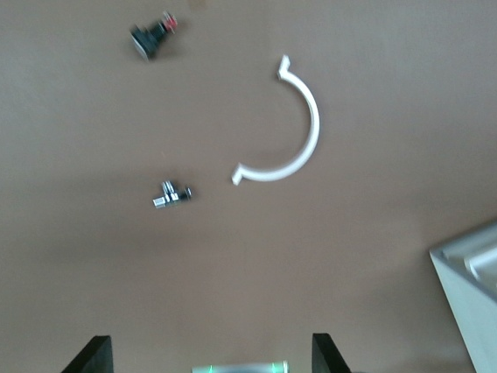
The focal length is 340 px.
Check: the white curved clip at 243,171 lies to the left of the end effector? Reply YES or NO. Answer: NO
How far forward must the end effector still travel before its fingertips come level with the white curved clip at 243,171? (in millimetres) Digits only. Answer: 372
